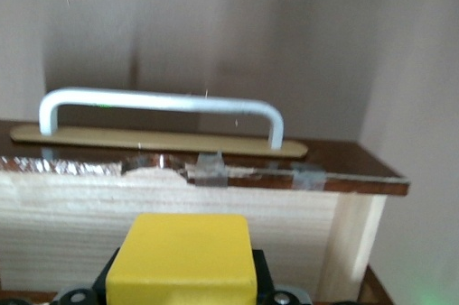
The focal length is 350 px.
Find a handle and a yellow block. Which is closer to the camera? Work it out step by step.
Handle: at (72, 95), depth ≈ 22.7 cm
Yellow block: at (181, 281), depth ≈ 11.3 cm
Comparison: 11.3 < 22.7
Closer: yellow block
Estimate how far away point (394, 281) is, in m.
0.502
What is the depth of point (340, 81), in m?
0.389
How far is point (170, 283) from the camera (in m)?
0.113
